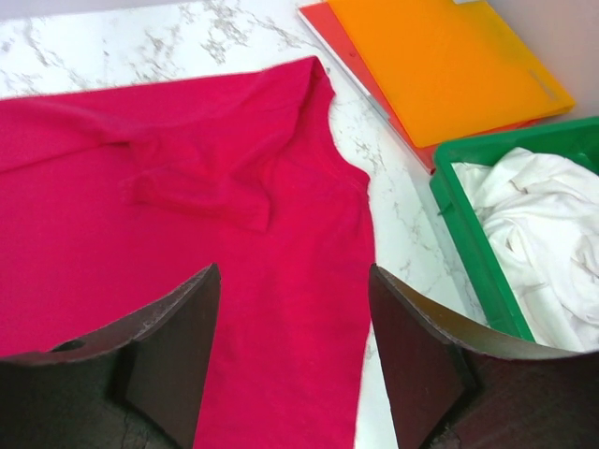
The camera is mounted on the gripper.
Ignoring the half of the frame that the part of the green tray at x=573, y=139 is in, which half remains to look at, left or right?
left
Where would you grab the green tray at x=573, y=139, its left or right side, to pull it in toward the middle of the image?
left
